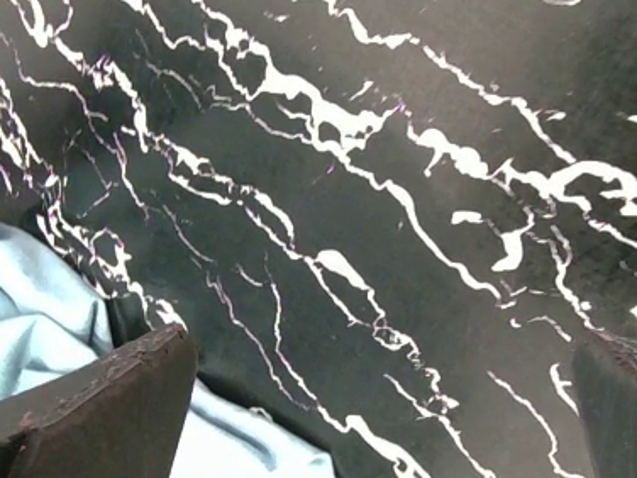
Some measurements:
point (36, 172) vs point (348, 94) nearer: point (348, 94)
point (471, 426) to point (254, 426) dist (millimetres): 115
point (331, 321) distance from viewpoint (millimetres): 285
